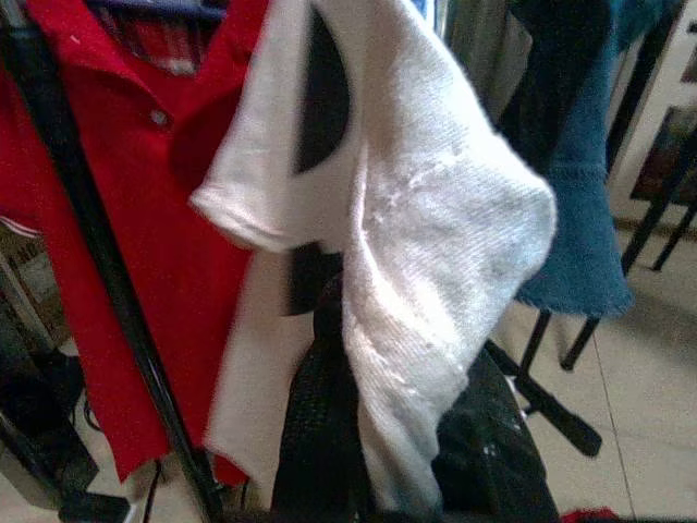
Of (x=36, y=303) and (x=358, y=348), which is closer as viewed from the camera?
(x=358, y=348)

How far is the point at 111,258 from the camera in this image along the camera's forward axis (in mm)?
360

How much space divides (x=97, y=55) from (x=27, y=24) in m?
0.04

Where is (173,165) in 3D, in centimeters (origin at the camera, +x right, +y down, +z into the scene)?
(-13.6, -7.4, 33.6)

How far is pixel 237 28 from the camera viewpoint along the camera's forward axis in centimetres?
28.4

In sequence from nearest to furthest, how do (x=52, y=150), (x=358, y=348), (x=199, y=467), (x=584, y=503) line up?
(x=358, y=348), (x=52, y=150), (x=199, y=467), (x=584, y=503)

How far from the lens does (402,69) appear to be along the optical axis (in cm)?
6.0

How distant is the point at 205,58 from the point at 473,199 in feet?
0.95

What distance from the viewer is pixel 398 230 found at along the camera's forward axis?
6.1cm

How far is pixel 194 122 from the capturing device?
313mm

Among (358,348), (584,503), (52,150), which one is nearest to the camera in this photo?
(358,348)

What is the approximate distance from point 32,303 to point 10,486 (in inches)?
13.96

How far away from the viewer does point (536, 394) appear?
2.857ft

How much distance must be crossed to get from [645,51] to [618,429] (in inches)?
27.32

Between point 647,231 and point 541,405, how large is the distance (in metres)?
0.38

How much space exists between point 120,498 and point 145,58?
69.9cm

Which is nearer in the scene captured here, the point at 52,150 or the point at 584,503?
the point at 52,150

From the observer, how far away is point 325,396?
0.06m

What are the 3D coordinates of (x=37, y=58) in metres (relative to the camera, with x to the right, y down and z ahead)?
(-0.197, -0.127, 0.273)

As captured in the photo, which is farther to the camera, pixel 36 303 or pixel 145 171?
pixel 36 303

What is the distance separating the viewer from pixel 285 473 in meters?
0.06

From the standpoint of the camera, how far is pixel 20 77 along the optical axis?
0.898 feet

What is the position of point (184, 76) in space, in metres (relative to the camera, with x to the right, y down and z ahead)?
(-0.126, -0.140, 0.331)
